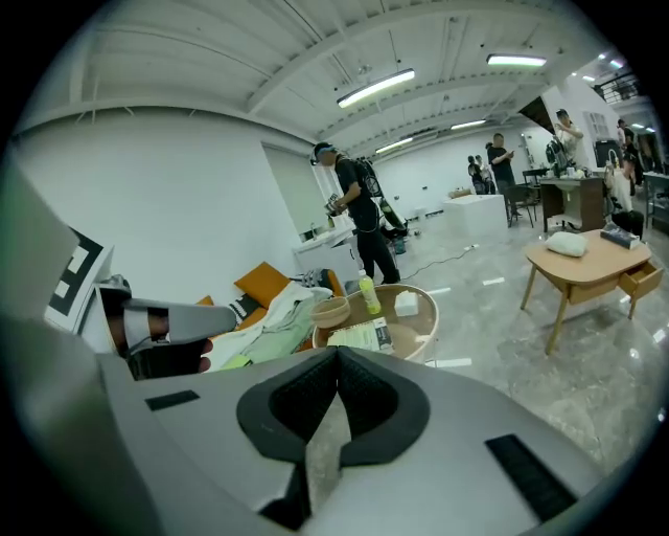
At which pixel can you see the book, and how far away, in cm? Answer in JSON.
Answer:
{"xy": [359, 335], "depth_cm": 59.9}

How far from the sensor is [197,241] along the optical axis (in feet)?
3.357

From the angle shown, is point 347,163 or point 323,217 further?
point 323,217

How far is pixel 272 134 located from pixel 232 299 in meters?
2.546

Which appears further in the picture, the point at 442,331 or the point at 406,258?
the point at 406,258

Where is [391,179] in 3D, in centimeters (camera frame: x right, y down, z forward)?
(176.3, -304.0, 472.0)

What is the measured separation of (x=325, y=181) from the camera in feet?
10.946

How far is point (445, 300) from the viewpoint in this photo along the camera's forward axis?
122.2 centimetres

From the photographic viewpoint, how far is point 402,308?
2.072 feet

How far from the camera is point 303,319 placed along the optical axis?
1.026 meters

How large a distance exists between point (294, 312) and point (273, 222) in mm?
1212

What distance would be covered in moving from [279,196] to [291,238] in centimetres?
60.4

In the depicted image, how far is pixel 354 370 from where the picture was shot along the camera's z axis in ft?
0.276

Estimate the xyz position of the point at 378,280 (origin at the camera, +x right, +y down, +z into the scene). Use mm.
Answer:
(539, 130, 2078)

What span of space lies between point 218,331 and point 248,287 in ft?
4.341

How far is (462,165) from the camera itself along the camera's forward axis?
3.722 m

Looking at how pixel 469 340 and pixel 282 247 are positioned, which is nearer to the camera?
pixel 469 340

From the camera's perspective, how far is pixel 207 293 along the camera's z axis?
1036 mm
